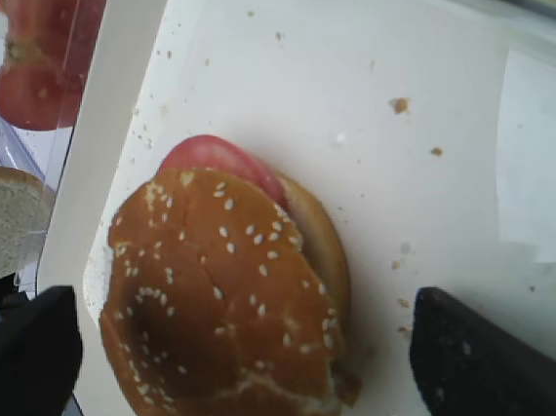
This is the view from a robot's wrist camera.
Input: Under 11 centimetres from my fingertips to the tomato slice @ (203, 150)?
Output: Yes
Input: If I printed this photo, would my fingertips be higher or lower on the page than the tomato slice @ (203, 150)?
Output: Lower
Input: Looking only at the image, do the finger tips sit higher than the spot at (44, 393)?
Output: Yes
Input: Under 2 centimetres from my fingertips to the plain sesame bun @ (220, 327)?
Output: Yes
